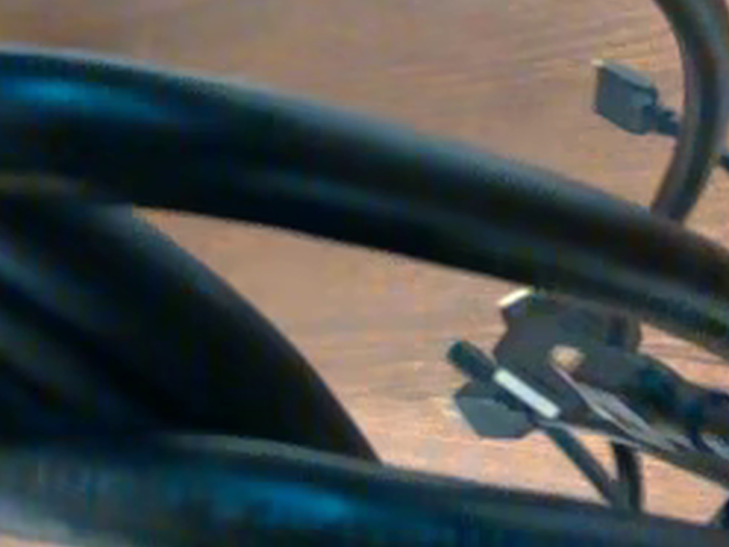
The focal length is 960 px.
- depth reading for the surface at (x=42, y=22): 0.824 m
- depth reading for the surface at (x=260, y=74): 0.637 m
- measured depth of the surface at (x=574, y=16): 0.493 m
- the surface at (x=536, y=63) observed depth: 0.503 m
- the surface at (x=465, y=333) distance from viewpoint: 0.502 m
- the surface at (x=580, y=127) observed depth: 0.480 m
